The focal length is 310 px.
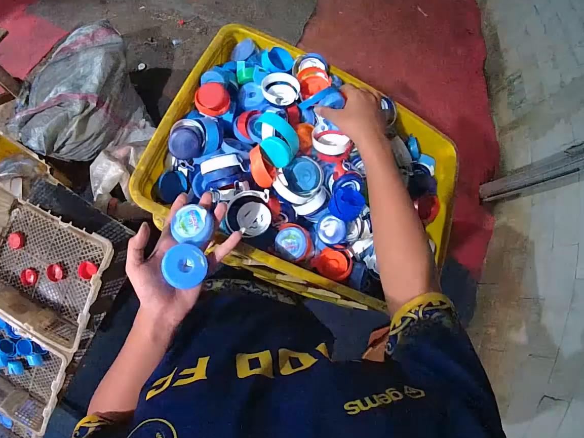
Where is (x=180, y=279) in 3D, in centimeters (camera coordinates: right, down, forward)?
(-13.7, 7.7, 36.7)

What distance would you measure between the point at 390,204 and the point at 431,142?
383 mm

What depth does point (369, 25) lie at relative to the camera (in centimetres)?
199.4

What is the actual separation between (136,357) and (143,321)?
0.172 feet

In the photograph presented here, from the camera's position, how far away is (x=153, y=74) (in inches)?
73.35

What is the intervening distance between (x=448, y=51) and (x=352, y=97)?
2409mm

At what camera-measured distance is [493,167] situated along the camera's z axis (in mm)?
1860

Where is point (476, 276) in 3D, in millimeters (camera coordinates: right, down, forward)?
(1276, 405, 1818)

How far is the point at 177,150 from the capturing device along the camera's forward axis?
1.550 feet

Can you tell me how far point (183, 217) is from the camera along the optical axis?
15.63 inches

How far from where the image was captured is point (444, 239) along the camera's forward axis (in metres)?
0.633

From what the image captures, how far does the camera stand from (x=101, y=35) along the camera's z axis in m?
0.977

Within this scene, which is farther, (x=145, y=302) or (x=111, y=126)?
(x=111, y=126)

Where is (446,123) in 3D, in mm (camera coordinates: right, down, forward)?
(1157, -654, 1999)

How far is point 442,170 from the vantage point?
27.55 inches

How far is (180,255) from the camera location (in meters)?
0.369

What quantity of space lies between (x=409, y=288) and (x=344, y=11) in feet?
7.533

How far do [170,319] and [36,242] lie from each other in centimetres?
78.0

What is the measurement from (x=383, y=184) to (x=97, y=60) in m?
1.199
